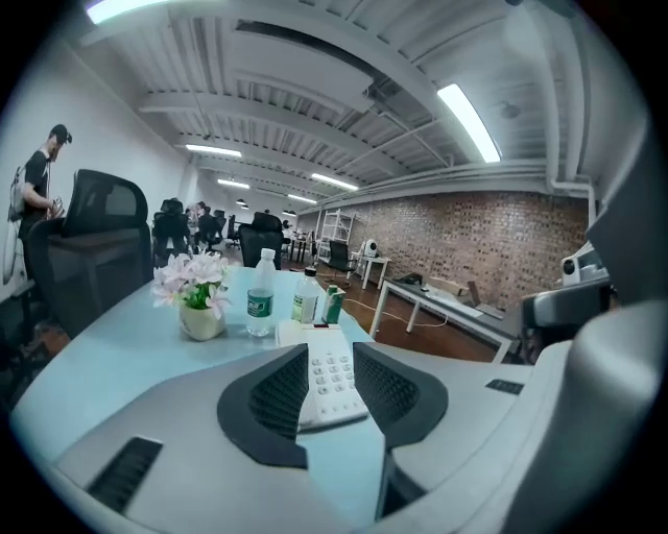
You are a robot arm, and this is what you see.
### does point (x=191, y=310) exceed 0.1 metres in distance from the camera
Yes.

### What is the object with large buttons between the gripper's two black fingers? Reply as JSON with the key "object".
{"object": "telephone"}

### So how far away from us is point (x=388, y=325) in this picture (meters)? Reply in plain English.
Measured from the camera, point (x=388, y=325) is 2.03 metres away.

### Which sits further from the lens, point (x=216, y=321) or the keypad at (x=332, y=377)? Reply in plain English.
Between the keypad at (x=332, y=377) and point (x=216, y=321), the one lying at greater depth is point (x=216, y=321).

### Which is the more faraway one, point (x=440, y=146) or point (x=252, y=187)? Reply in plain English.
From the camera's viewpoint, the farther of point (x=440, y=146) and point (x=252, y=187) is point (x=252, y=187).

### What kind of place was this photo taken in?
It was taken in an open office or workshop space with a brick wall and an exposed ceiling.

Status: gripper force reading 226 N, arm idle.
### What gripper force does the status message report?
The status message reports a gripper force of 226 N.

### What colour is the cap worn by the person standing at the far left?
Black

